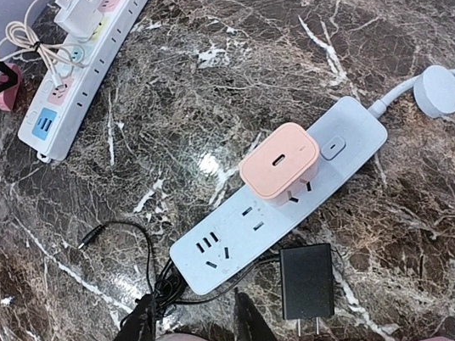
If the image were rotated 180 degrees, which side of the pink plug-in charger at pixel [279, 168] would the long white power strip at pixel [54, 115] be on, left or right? right
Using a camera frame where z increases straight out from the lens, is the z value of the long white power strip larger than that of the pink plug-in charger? yes
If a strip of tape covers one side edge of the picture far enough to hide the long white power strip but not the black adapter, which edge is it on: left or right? left
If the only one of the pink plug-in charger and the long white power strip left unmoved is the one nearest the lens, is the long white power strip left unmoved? no
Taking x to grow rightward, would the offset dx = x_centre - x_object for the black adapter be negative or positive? negative
